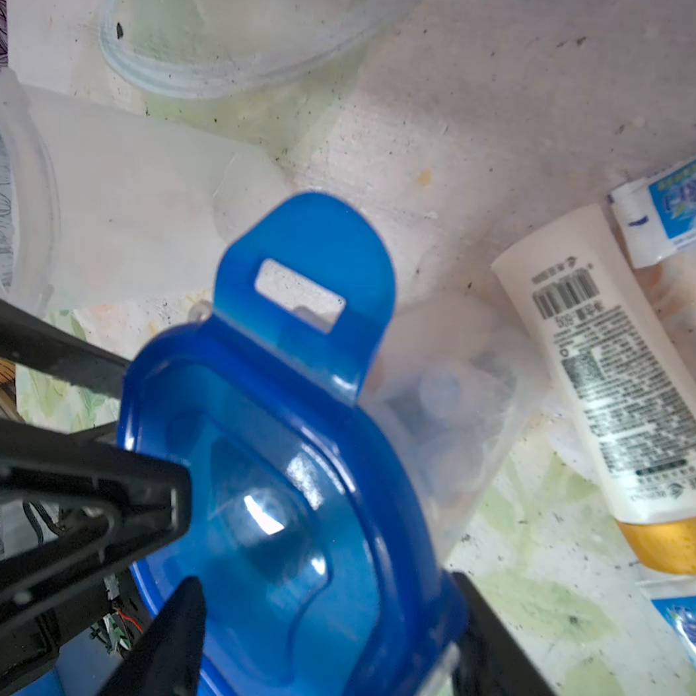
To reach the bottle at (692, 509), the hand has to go right.
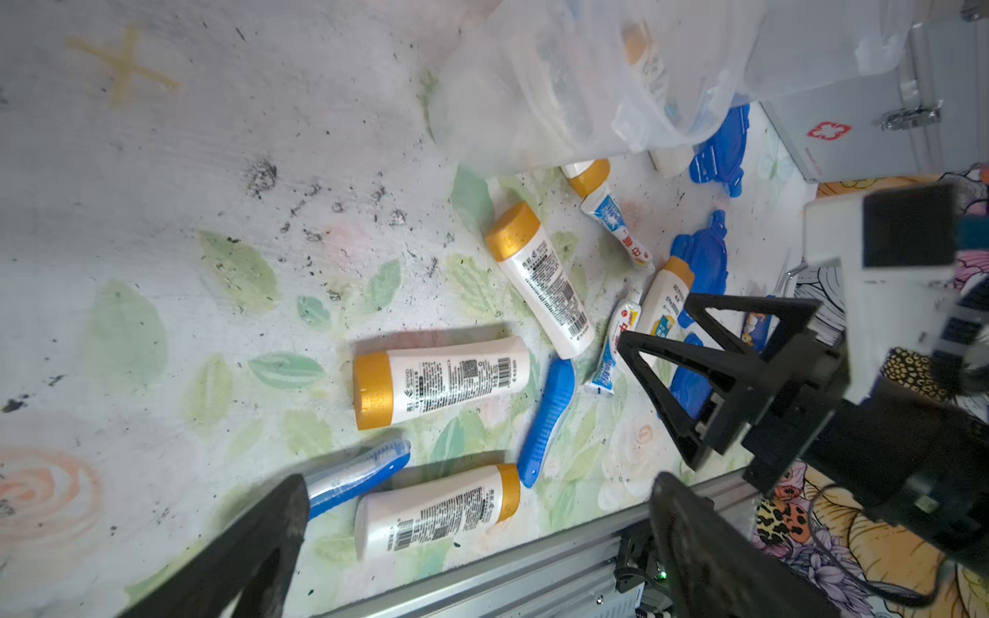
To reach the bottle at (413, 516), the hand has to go left.
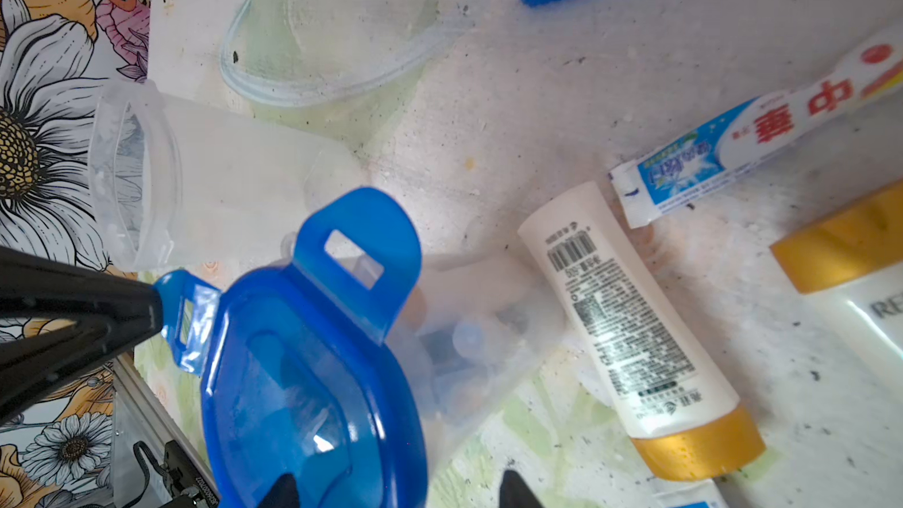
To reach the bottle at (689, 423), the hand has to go right.
